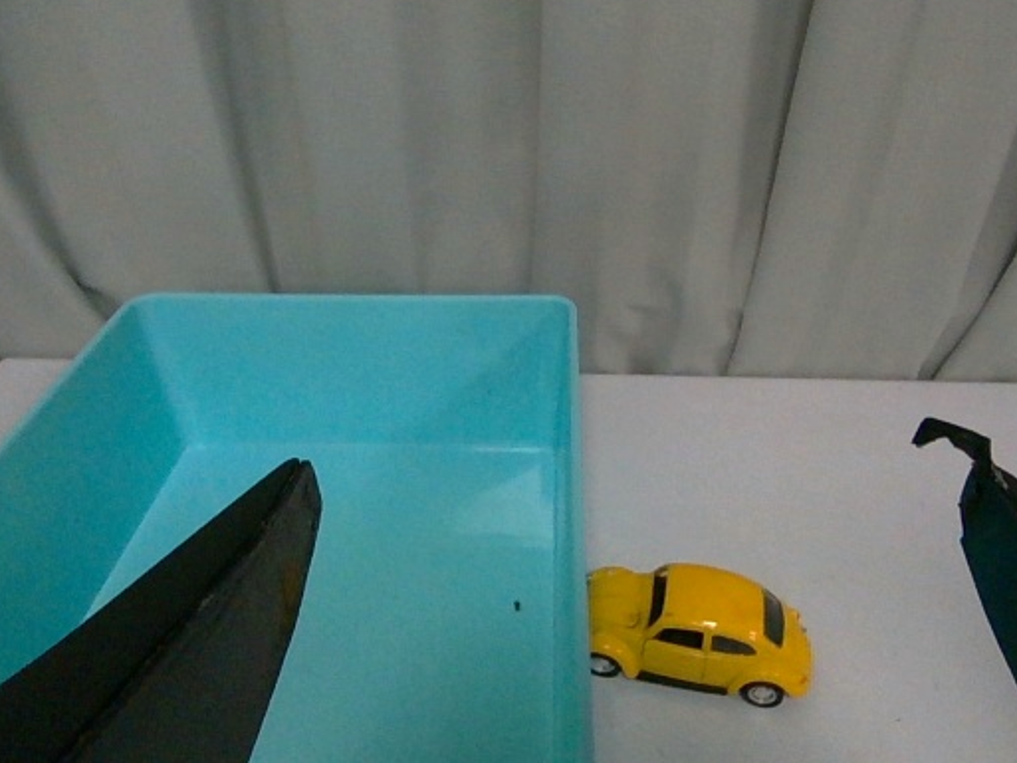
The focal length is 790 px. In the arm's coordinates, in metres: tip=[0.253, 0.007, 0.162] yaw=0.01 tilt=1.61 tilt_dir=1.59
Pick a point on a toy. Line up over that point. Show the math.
Toy: pixel (696, 629)
Spot straight below the gripper: below the image
Error right in the image ≈ 0.056 m
Error up in the image ≈ 0.149 m
Image right, in the arm's axes = (cos(yaw), sin(yaw)) = (cos(0.01), sin(0.01)) = (1.000, 0.010)
Image up, in the arm's axes = (-sin(yaw), cos(yaw)) = (-0.010, 1.000)
Move = error right · image right + error up · image up = 0.056 · (1.000, 0.010) + 0.149 · (-0.010, 1.000) = (0.055, 0.150) m
Goal = tip + move = (0.253, 0.007) + (0.055, 0.150) = (0.308, 0.157) m
Length of the move = √(0.055² + 0.150²) = 0.160 m
Lined up before moving (within 0.02 m)? 0.160 ≥ 0.02, so no
